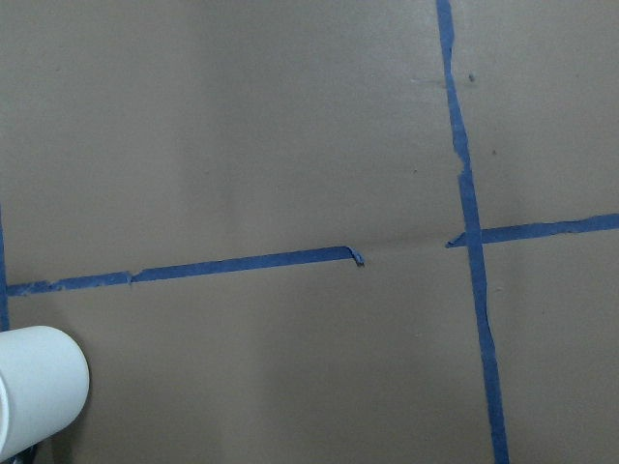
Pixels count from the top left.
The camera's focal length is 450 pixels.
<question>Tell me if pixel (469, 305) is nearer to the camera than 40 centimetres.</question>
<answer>yes</answer>
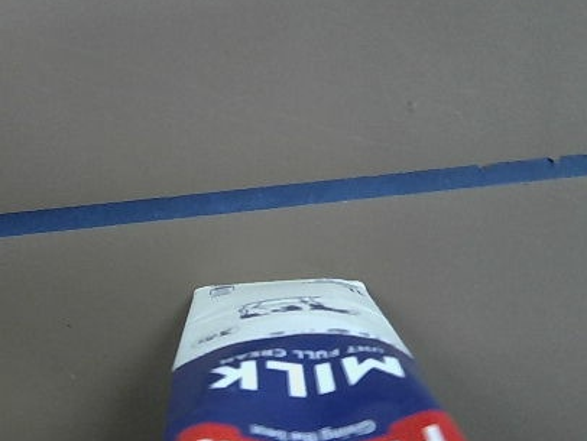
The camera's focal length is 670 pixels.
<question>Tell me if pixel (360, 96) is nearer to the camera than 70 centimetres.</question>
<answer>yes</answer>
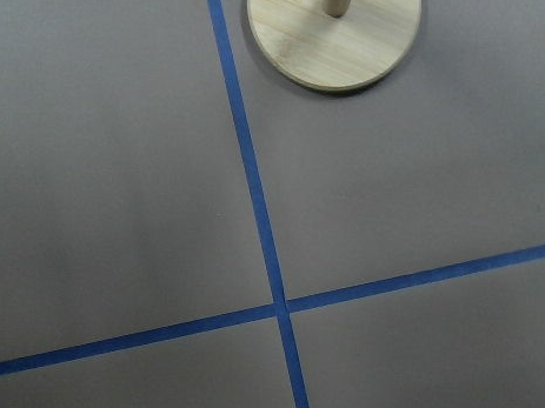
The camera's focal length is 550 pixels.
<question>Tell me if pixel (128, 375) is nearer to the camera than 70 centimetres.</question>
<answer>yes</answer>
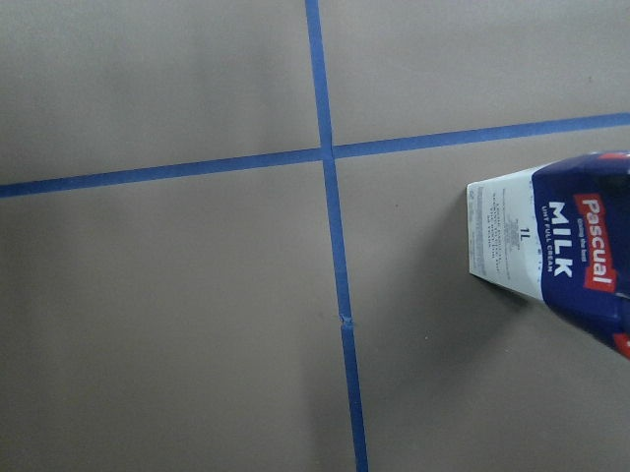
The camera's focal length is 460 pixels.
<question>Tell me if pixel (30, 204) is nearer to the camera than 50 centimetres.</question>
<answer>yes</answer>
